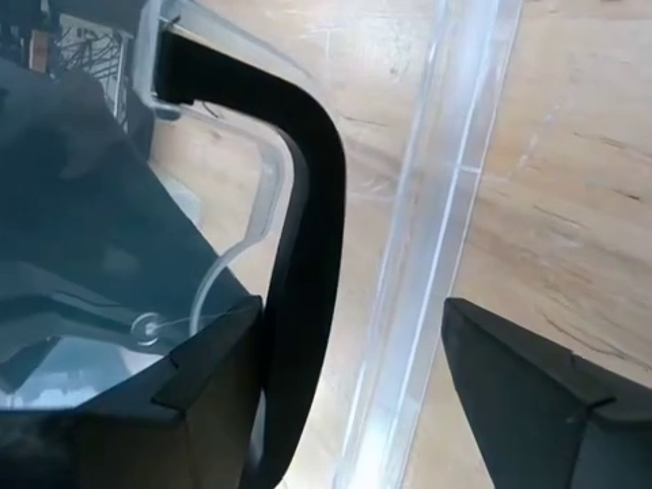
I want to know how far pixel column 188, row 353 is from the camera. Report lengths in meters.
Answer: Depth: 0.071 m.
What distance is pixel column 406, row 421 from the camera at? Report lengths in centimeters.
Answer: Looks like 14.4 cm.
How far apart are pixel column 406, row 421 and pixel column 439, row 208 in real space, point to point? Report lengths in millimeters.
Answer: Around 70 mm, point to point.
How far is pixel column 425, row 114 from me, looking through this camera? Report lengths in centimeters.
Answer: Maybe 13.9 cm.
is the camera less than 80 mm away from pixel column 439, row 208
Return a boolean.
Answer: false
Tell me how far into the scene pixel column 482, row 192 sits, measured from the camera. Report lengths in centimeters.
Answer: It's 12.3 cm away.
